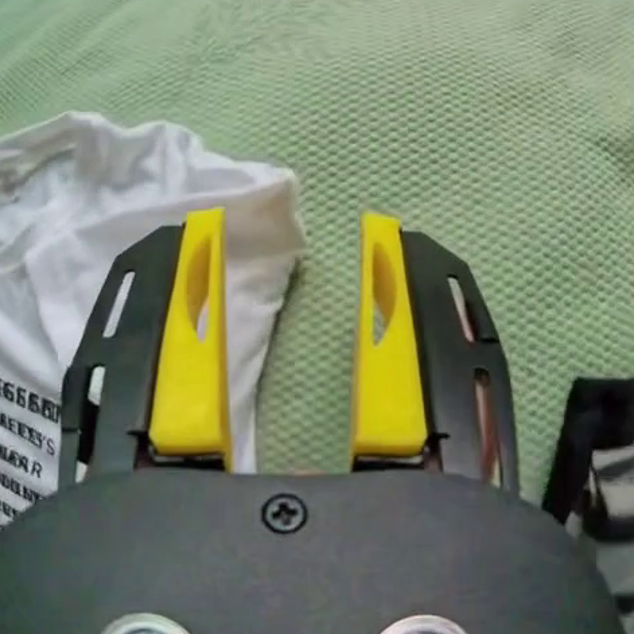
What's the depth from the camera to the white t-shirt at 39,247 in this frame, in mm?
246 mm.
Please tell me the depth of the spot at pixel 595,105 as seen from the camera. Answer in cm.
22.6 cm.
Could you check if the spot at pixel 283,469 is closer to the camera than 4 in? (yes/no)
No.
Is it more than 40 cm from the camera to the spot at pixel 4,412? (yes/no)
No.
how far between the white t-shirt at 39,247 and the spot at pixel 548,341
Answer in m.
0.371 m.
